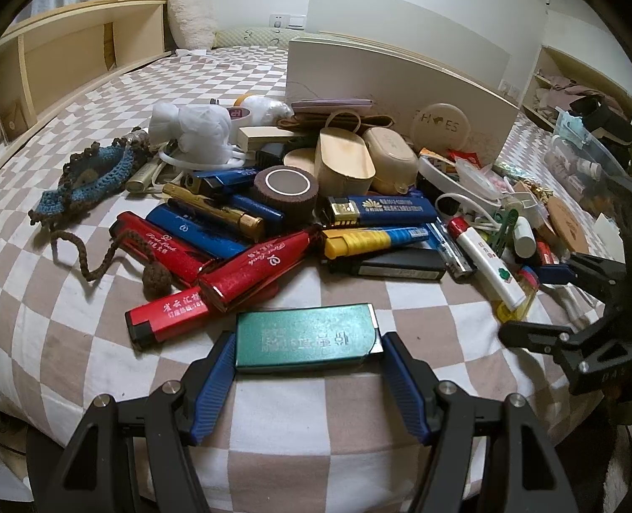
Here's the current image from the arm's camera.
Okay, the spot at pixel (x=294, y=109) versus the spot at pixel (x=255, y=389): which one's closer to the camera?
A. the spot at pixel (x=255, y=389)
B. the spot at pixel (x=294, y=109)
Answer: A
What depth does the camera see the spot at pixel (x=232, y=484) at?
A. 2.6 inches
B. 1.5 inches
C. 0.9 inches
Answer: A
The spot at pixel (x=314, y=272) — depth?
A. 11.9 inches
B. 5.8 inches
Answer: B
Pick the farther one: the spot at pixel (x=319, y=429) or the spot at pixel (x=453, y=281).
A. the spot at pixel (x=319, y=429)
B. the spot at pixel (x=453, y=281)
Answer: B
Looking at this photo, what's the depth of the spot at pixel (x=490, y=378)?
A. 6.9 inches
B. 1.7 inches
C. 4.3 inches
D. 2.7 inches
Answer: C
